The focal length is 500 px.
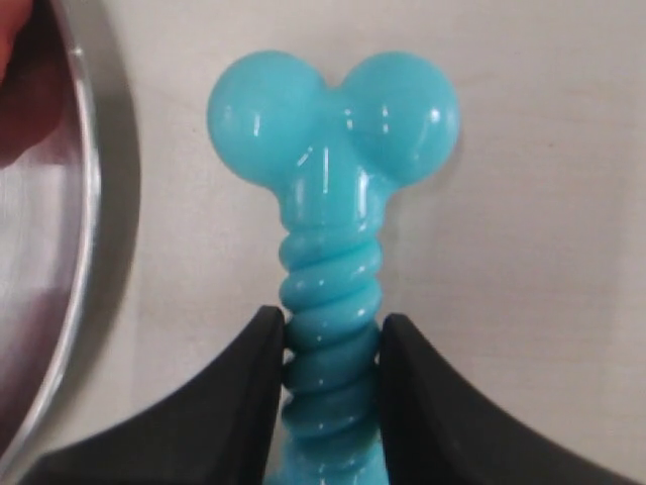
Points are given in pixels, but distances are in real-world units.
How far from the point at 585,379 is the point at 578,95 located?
0.259ft

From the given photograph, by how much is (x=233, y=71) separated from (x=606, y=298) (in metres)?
0.117

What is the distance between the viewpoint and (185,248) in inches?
5.61

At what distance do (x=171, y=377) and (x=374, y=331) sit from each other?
0.066 m

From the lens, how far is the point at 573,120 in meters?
0.138

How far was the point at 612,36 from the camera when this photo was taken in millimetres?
136

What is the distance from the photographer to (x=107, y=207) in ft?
0.466

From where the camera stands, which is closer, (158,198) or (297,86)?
(297,86)

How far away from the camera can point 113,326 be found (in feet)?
0.473

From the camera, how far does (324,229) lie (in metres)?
0.110

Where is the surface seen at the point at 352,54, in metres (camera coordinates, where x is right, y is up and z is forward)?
(0.009, 0.047, 0.138)

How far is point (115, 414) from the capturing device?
0.477ft

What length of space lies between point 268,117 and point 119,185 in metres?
0.059

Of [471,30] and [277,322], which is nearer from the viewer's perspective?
[277,322]

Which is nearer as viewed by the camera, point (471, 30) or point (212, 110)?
point (212, 110)

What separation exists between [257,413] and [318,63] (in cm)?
9.5

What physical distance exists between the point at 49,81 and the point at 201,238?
0.056m

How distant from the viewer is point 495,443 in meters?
0.066

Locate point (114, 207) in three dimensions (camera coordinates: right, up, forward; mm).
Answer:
(-59, 4, 142)

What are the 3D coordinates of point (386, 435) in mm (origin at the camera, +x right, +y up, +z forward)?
(13, -45, 106)

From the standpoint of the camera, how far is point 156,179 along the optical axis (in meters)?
0.142
